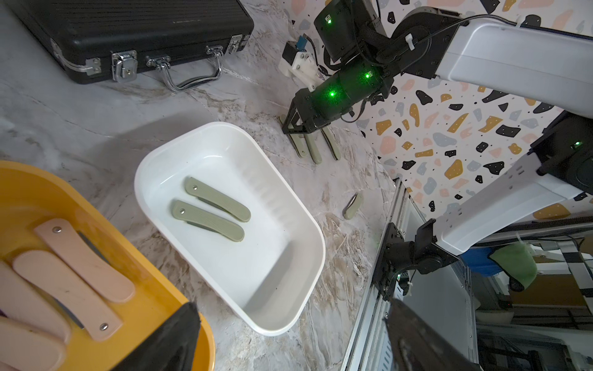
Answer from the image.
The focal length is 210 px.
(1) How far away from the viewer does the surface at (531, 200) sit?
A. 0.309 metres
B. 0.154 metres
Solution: A
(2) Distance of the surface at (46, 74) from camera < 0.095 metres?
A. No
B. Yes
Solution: A
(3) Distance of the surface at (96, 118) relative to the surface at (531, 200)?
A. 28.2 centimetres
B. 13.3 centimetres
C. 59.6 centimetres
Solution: C
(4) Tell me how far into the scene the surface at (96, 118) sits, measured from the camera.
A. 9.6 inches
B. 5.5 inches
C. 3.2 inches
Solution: A
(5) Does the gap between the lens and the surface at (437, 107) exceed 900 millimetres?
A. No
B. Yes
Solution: A
